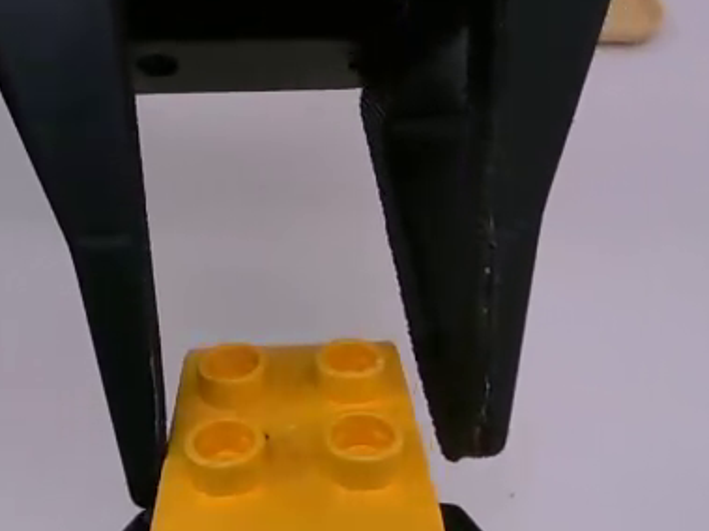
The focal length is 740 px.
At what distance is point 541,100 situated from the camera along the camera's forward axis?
0.316ft

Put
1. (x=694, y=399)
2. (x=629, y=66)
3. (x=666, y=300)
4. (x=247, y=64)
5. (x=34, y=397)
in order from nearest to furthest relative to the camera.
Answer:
(x=247, y=64), (x=34, y=397), (x=694, y=399), (x=666, y=300), (x=629, y=66)

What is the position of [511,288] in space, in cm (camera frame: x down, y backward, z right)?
(0.3, -10.3, 2.1)

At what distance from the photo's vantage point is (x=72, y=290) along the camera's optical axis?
0.34m

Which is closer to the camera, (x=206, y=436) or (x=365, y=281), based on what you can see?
(x=206, y=436)

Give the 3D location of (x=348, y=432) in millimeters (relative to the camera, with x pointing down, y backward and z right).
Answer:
(21, -91, -1)

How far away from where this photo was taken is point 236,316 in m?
0.35

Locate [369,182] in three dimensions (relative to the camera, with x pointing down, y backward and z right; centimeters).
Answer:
(-4.6, -41.0, 0.8)

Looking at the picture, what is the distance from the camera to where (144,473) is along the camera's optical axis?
0.09 meters

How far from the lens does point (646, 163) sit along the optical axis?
0.45m

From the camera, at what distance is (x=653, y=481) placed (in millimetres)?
328

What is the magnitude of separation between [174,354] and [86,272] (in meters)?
0.26

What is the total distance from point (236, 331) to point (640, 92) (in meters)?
0.32

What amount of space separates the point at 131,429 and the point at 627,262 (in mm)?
359

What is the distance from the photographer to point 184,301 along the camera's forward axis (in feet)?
1.14

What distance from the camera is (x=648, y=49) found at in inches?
20.59

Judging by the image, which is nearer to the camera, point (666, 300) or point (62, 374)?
point (62, 374)

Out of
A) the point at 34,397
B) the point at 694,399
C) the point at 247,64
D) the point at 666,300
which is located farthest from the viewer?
the point at 666,300

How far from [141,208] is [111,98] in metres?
0.01

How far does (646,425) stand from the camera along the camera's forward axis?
0.34 metres

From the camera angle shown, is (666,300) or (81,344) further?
(666,300)

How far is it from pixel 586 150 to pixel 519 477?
21.8 cm
